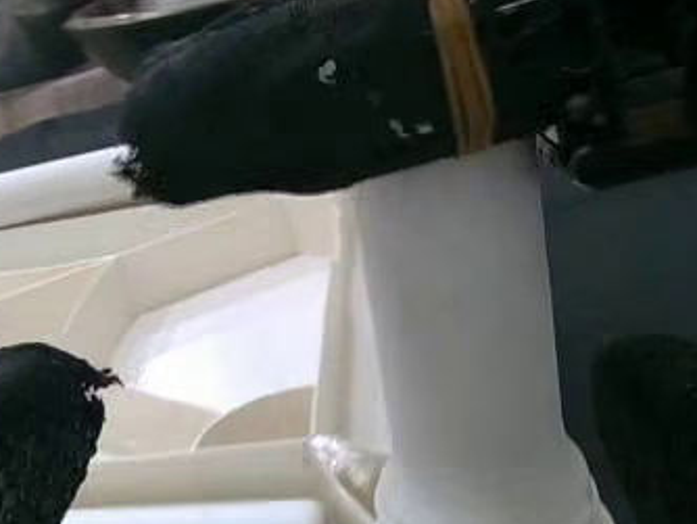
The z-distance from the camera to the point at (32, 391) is 8.4 cm.
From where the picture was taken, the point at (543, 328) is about 15.3 cm away.
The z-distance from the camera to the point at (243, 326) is 33.8 cm.
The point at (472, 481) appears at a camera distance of 16.0 cm.
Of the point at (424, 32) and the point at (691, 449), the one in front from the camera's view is the point at (691, 449).
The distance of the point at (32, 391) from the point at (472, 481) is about 9.8 cm.
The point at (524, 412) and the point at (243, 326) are 19.7 cm apart.
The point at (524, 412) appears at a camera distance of 15.6 cm.
